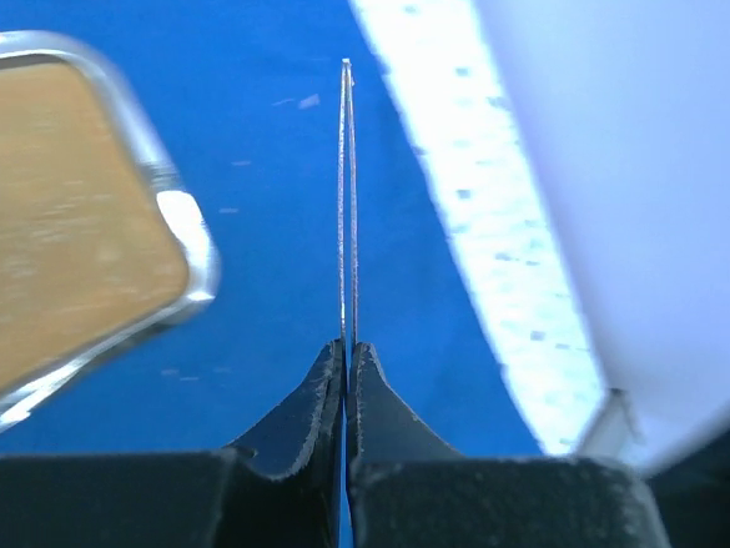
(1) What's the z-distance of point [177, 135] from the camera?
Solution: Around 33.6 cm.
(2) I wonder if point [66, 49] is further away from the camera than point [422, 180]. Reply YES or NO.
Solution: NO.
(3) Point [698, 290] vs point [332, 3]: is the first one nearer the camera? Reply YES or NO.
Solution: NO.
(4) Tell me the distance from the viewpoint to point [547, 305].
Solution: Around 61.6 cm.
(5) camera to point [149, 366] distance pls
Solution: Around 30.7 cm.
(6) What's the as-the-crow-flies distance from point [332, 3] to point [547, 305]?
Solution: Around 42.8 cm.
